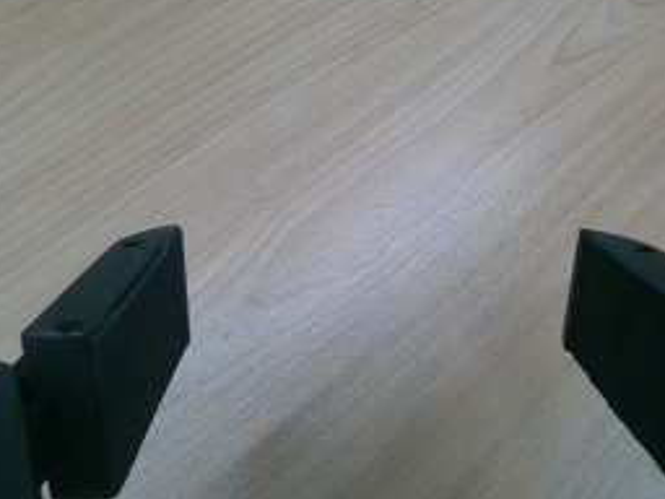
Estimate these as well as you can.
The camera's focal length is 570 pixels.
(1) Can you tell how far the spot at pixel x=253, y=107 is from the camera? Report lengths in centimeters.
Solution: About 17.9 cm.
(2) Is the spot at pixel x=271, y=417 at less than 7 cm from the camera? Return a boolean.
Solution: False
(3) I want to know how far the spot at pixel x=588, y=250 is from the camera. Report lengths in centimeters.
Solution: About 9.4 cm.
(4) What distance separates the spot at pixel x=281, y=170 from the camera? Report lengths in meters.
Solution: About 0.165 m.
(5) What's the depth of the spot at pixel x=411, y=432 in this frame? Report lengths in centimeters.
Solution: About 12.4 cm.
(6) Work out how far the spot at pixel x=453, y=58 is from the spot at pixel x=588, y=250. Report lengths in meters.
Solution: About 0.115 m.
